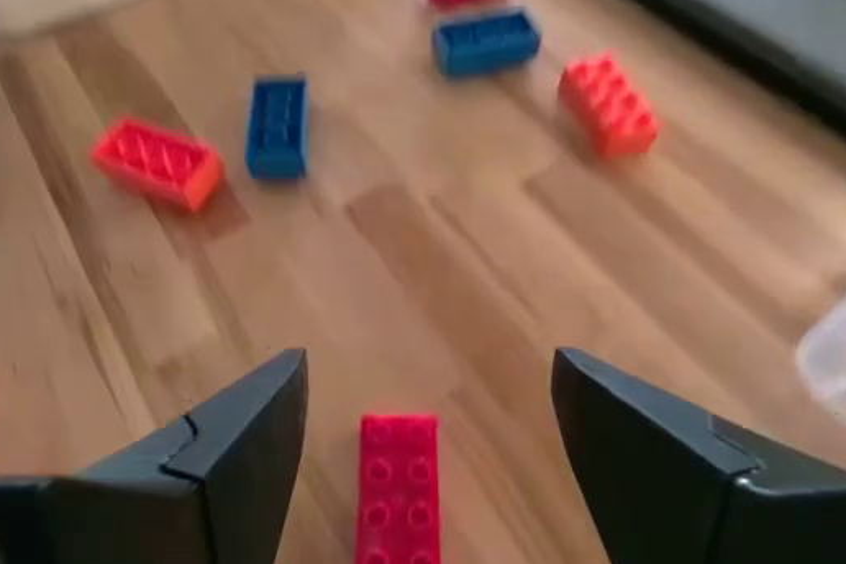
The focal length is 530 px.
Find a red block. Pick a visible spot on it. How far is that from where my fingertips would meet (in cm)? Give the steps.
Where the fingertips would meet: at (437, 367), depth ≈ 10.9 cm
Red block: at (400, 484), depth ≈ 20.2 cm
Forward = object depth − fingertip depth = 20.2 − 10.9 = 9.3 cm
Right of the fingertips ≈ -0.5 cm
Down from the fingertips ≈ 6.1 cm
Straight-line distance = √(forward² + right² + down²) = √(9.3² + (-0.5)² + 6.1²) = 11.1 cm
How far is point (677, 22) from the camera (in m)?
0.37
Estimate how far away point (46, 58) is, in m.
0.37
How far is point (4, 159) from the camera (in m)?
0.32
